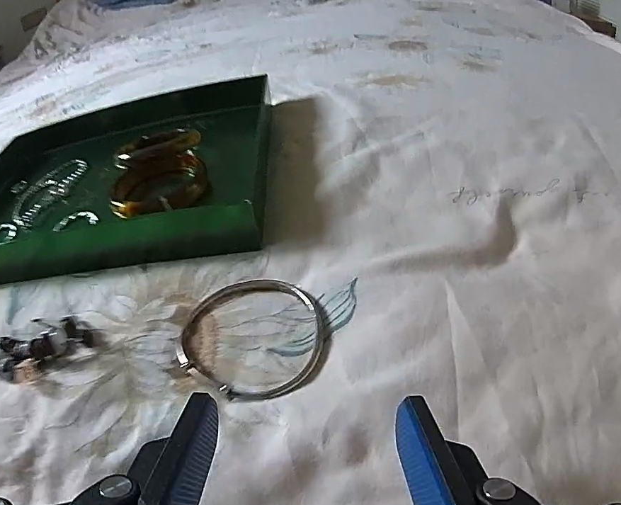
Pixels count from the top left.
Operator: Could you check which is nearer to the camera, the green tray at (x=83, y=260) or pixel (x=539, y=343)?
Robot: Pixel (x=539, y=343)
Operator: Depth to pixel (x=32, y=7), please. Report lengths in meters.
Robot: About 1.561 meters
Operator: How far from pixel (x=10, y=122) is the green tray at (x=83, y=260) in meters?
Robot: About 0.554 meters
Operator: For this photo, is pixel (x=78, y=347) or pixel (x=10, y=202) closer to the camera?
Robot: Pixel (x=78, y=347)
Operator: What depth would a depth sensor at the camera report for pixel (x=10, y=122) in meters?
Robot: About 0.595 meters
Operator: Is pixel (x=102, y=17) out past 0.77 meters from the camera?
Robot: Yes
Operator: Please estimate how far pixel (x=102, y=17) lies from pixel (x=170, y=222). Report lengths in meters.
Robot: About 1.466 meters
